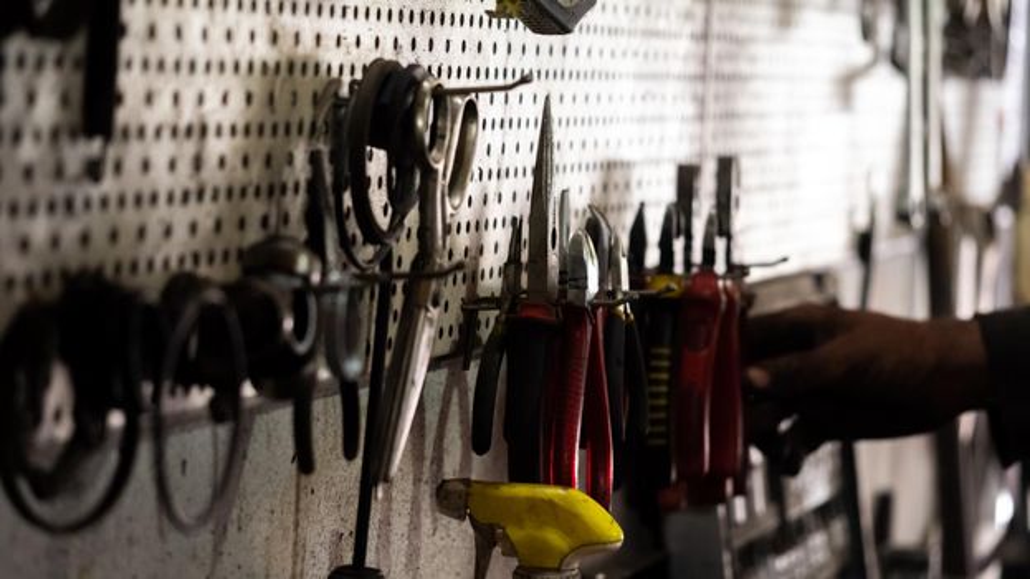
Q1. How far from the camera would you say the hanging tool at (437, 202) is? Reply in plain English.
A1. It's 1.68 m away.

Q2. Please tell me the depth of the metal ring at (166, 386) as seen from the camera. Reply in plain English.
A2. 1.46 m from the camera.

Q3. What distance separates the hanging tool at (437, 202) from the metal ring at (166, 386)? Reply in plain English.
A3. About 0.28 m, straight-line.

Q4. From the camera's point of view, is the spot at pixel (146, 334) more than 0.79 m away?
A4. Yes

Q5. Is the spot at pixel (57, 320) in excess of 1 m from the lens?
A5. Yes

